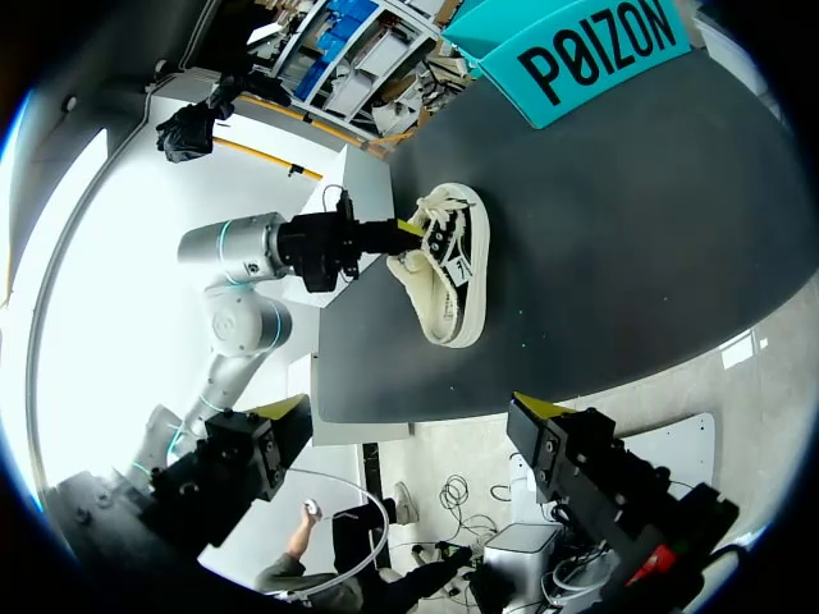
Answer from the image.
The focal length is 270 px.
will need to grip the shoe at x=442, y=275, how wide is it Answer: 13.8 centimeters
